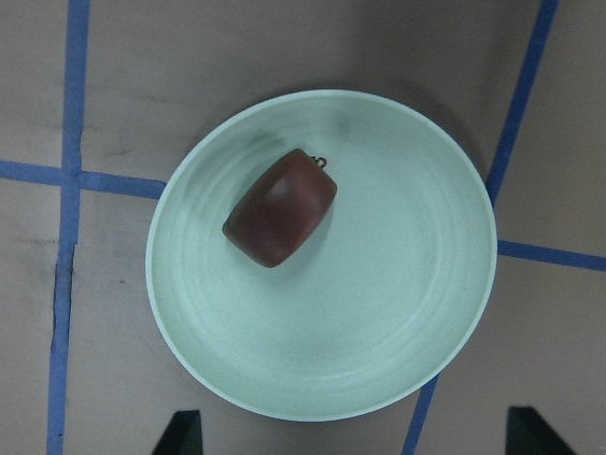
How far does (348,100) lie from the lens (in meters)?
0.254

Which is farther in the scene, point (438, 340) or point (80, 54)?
point (438, 340)

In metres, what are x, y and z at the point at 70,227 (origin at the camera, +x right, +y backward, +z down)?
(-0.130, -0.282, 0.000)

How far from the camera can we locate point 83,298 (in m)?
0.295

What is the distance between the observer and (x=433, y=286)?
30.8 centimetres

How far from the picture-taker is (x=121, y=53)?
0.259 metres

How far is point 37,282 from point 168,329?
0.082 meters

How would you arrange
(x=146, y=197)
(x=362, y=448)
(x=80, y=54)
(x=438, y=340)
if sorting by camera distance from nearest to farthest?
(x=80, y=54) < (x=146, y=197) < (x=438, y=340) < (x=362, y=448)

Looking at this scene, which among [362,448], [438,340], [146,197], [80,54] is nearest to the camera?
[80,54]

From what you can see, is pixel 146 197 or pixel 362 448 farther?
pixel 362 448

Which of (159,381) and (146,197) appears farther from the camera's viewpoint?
(159,381)

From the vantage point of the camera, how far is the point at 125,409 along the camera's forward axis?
0.321 m

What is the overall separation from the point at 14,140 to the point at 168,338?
13.3 centimetres

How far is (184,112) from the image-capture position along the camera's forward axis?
10.64 inches

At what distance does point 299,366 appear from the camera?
316 millimetres

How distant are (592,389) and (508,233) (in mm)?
150

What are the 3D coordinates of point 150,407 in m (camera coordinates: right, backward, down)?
(-0.099, -0.322, 0.117)

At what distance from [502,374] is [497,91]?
19.4cm

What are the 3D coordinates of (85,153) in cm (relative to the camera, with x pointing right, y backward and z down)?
(-11.7, -27.1, -4.0)

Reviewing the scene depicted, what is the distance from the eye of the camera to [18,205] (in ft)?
0.904

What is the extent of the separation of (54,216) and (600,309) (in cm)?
35.5

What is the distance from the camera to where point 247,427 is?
0.335m

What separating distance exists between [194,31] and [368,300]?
7.21 inches
